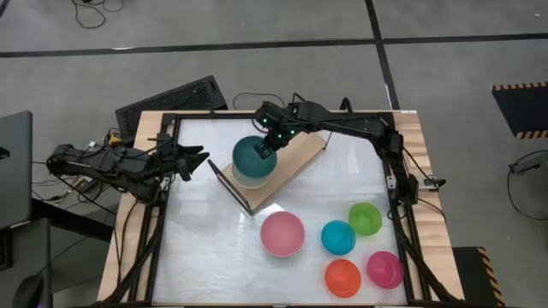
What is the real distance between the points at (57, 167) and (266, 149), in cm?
59.7
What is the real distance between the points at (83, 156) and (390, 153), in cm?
80.5
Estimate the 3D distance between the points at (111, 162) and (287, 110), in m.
0.471
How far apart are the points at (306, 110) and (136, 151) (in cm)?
42.7
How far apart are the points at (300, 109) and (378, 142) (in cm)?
21.6
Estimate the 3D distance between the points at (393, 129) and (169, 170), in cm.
61.8
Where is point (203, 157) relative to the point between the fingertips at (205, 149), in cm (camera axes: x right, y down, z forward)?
0.1, 2.5, -3.4
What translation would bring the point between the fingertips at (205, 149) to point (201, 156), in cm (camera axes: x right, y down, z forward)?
-0.2, 2.0, -3.9
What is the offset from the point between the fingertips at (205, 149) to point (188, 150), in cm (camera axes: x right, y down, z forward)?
-5.2, 0.2, 0.4
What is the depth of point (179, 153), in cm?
80.1
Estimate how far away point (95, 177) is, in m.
0.847
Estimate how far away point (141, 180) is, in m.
0.715
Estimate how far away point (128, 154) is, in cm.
63.8
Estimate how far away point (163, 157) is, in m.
0.717
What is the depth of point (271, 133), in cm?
84.3
